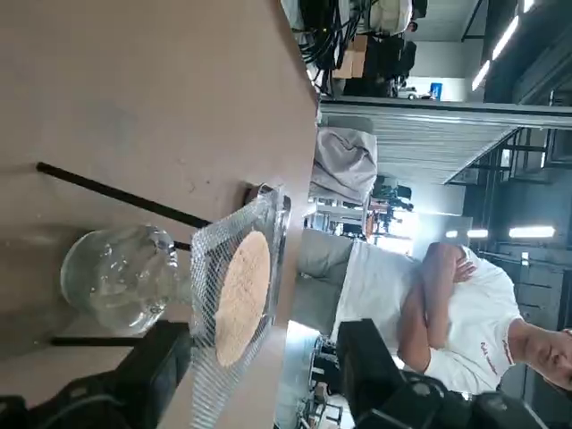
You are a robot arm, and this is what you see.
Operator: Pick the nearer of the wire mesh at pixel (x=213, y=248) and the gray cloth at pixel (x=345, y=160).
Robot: The wire mesh
